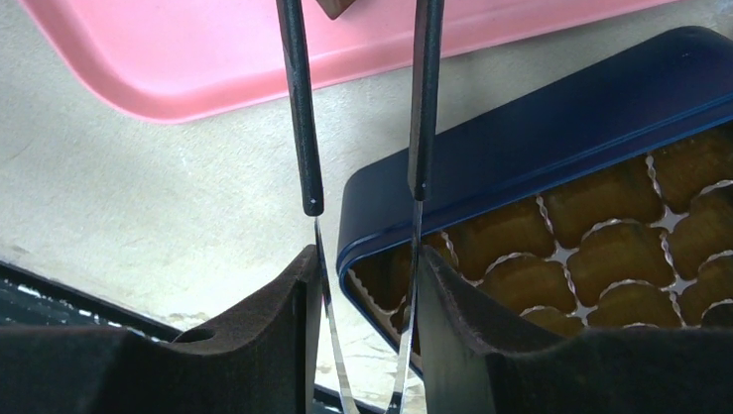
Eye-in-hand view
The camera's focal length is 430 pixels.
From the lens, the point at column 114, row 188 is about 232 mm away.
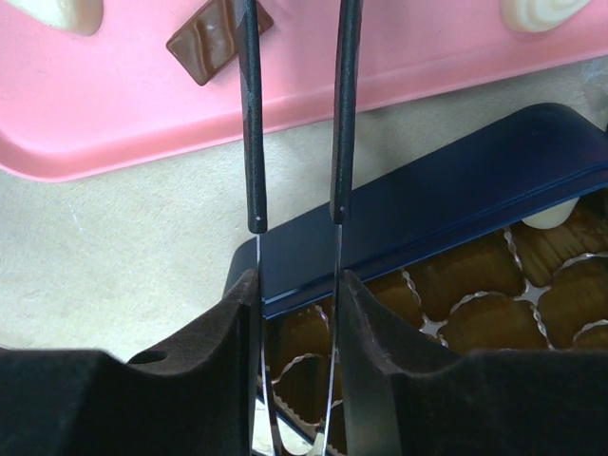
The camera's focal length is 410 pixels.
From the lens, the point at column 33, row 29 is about 157 mm away.
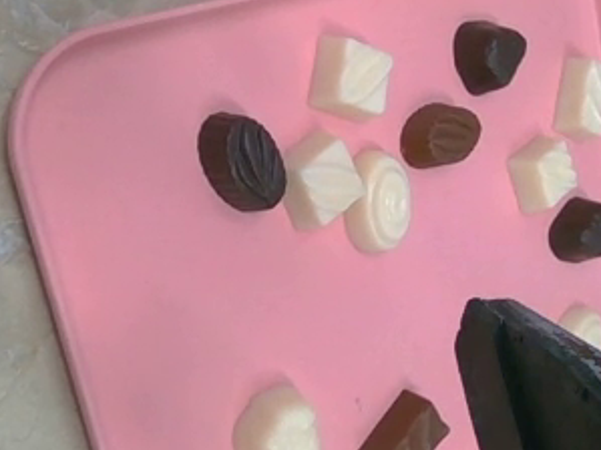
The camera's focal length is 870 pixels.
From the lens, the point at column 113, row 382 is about 270 mm away.
